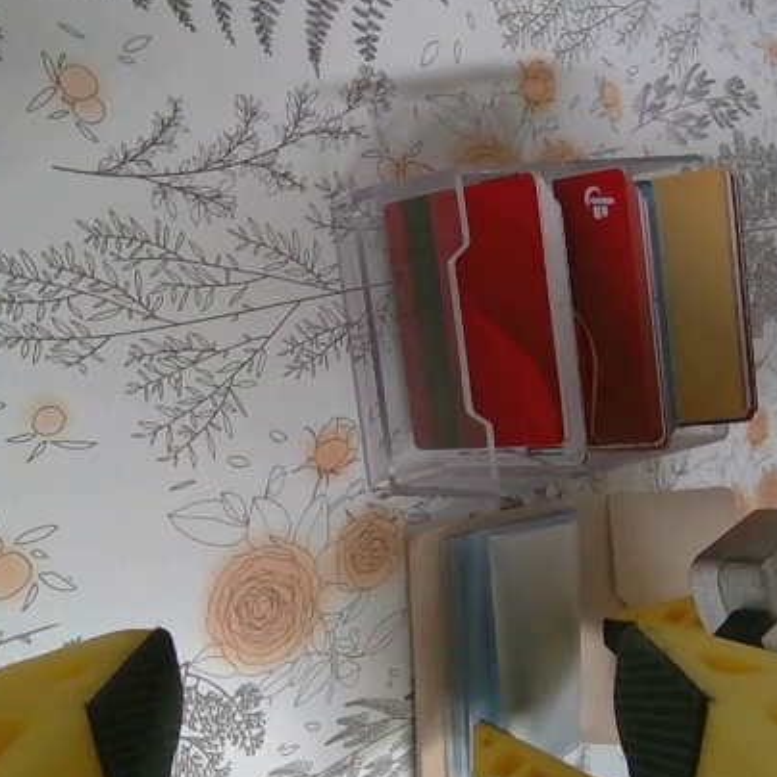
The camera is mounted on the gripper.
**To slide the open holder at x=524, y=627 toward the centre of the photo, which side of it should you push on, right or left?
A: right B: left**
A

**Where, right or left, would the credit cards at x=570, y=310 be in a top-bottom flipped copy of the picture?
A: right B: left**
A

